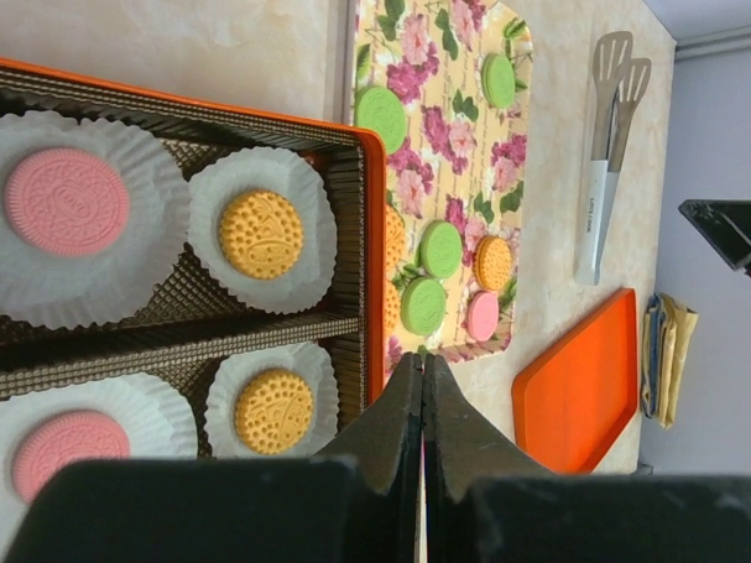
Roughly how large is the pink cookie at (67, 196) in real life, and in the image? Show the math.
Physical span: about 4.3 cm
Opposite edges: (67, 149), (67, 255)
Span in the image = 255 - 149 = 106 px
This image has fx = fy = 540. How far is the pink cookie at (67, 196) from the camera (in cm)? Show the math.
Depth = focal length * physical span / span in the image = 540 * 4.3 / 106 = 21.9 cm
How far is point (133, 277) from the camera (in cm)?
23.8
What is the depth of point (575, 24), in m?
0.58
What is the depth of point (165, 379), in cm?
26.2
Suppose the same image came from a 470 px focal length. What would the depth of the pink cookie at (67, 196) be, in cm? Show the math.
Depth = focal length * physical span / span in the image = 470 * 4.3 / 106 = 19.1 cm
